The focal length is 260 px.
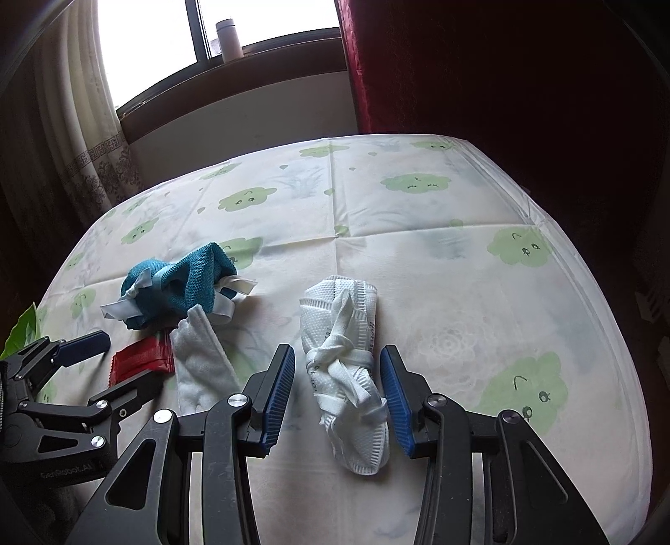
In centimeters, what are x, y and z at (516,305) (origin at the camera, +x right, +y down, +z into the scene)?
(11.1, 1.3, 13.0)

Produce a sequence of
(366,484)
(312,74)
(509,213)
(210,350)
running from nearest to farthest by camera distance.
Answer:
(366,484), (210,350), (509,213), (312,74)

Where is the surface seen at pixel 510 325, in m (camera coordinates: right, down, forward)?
(0.101, 0.024, 0.124)

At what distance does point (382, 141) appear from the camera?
0.324 m

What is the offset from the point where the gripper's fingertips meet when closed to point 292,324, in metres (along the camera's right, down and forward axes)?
(-0.026, -0.014, 0.018)

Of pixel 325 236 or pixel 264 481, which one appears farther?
pixel 325 236

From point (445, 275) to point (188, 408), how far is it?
0.173m

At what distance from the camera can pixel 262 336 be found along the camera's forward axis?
14.4 centimetres

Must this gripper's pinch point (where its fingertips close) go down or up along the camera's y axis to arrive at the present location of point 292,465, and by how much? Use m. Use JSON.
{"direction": "down", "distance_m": 0.046}

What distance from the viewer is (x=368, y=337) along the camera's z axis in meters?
0.113

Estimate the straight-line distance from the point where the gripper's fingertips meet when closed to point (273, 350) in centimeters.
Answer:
3.6

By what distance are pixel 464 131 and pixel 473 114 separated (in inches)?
1.84

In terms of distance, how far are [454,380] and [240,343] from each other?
0.119 m

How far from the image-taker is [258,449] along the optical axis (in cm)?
6.3

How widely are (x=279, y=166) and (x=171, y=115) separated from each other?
0.653 meters

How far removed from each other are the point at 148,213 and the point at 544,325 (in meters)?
0.460

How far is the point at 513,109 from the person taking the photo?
0.351 m

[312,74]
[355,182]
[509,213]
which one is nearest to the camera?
[509,213]

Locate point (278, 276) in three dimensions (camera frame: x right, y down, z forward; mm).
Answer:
(-39, -5, 173)

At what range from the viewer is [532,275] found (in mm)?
142

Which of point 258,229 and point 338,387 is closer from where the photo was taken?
point 338,387

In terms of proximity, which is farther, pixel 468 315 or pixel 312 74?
pixel 312 74

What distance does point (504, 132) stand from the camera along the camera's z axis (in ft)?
1.284

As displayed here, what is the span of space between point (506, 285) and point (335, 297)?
0.112m

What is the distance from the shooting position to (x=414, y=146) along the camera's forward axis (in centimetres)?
30.2

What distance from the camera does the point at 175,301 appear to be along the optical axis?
13.5 cm

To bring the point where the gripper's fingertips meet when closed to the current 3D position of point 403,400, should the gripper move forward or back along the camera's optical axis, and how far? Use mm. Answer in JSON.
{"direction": "back", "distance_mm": 50}
